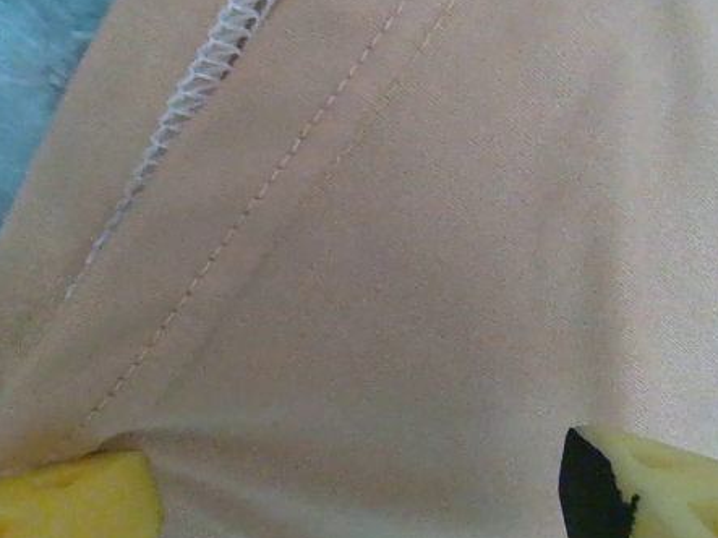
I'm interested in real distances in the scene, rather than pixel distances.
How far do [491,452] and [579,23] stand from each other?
0.072 m

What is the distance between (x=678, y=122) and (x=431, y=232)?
46mm

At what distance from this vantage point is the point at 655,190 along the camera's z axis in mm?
107

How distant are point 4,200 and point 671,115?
0.330 ft

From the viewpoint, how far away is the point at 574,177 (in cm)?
10.2

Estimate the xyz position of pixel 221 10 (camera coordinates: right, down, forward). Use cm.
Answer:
(-1.8, -3.4, 8.2)

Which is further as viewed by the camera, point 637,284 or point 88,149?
point 637,284

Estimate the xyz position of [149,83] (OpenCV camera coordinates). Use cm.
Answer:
(-2.7, -2.4, 8.1)

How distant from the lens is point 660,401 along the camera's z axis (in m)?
0.119

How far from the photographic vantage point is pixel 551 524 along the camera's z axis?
0.397 ft

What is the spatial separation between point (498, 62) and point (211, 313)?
0.057 m

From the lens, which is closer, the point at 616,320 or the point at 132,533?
the point at 132,533

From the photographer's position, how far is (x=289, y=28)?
8.5 cm

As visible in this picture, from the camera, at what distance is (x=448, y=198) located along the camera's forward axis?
0.097m

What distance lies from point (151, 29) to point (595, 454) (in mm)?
80

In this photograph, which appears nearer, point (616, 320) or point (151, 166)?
point (151, 166)

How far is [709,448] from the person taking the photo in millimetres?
127

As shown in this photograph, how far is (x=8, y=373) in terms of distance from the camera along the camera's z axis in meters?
0.084

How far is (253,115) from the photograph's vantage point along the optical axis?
3.41 inches

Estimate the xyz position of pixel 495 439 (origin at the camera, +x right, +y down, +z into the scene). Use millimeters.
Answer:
(23, 29, 111)

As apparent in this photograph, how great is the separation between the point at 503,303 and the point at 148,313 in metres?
0.055
